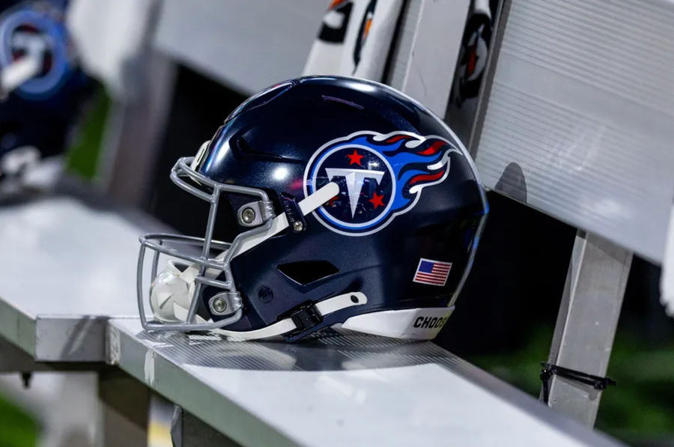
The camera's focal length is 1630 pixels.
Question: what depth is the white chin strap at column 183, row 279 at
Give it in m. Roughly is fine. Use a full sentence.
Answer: The camera sees the white chin strap at column 183, row 279 at a depth of 1.6 m.

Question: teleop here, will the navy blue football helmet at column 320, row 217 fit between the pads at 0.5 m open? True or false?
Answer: True

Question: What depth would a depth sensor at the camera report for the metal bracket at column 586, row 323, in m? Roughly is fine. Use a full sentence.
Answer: Relative to the camera, the metal bracket at column 586, row 323 sits at a depth of 1.6 m.

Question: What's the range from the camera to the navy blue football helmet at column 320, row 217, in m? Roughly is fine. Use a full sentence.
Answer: The scene depth at the navy blue football helmet at column 320, row 217 is 1.5 m.

